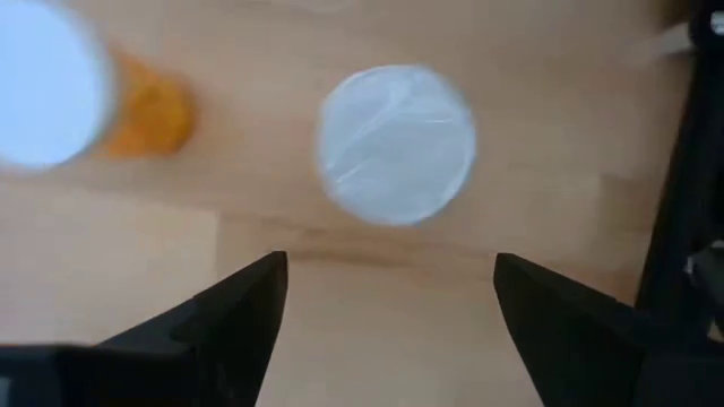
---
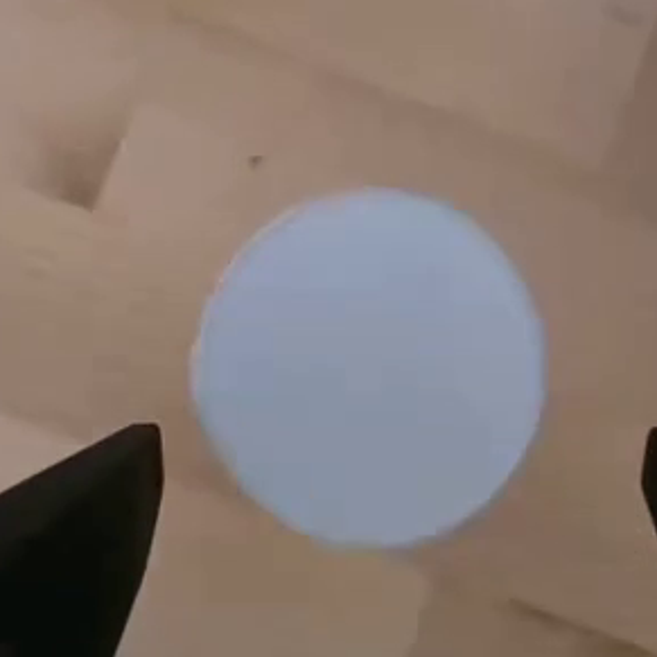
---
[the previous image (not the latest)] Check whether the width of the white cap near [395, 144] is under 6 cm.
yes
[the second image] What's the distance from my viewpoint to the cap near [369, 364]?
9.0 cm
